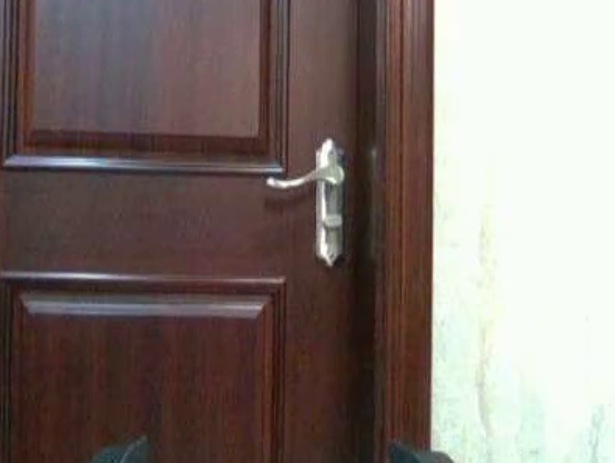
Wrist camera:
Operator: camera to the spot at (87,373) distance pls
Use a full sentence.
Robot: In camera coordinates, the spot at (87,373) has a depth of 76.8 cm.
Operator: distance camera the spot at (175,113)
Use a full sentence.
Robot: Seen from the camera, the spot at (175,113) lies at a depth of 81.8 cm.
Operator: Give the depth of the spot at (11,293) relative to the camera. Use a full sentence.
Robot: The distance from the camera to the spot at (11,293) is 75.3 cm.
Operator: How far apart, point to point, are the spot at (175,113) and the spot at (519,300)? Use a full sentence.
Robot: The distance from the spot at (175,113) to the spot at (519,300) is 56.5 cm.
Operator: Say how far the spot at (290,287) is from the spot at (11,293). Use a full sentence.
Robot: The spot at (290,287) and the spot at (11,293) are 44.6 cm apart.
Operator: At what distance from the camera does the spot at (156,418) appear? Use a full sentence.
Robot: Measured from the camera, the spot at (156,418) is 78.3 cm away.
Operator: the depth at the spot at (70,159)? Use a full sentence.
Robot: The picture puts the spot at (70,159) at a depth of 78.3 cm.
Operator: I want to know how far the spot at (519,300) is from the camera. Use a full sentence.
Robot: The picture puts the spot at (519,300) at a depth of 77.8 cm.
